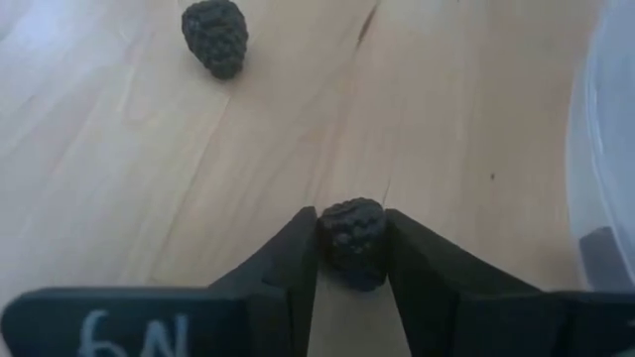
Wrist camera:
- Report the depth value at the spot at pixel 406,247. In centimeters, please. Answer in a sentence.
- The depth is 8 centimeters.
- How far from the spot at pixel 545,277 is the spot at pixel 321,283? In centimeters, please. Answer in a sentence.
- It comes to 7 centimeters.
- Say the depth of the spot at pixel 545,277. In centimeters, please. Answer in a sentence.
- Its depth is about 10 centimeters.
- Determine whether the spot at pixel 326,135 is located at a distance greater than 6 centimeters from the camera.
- yes
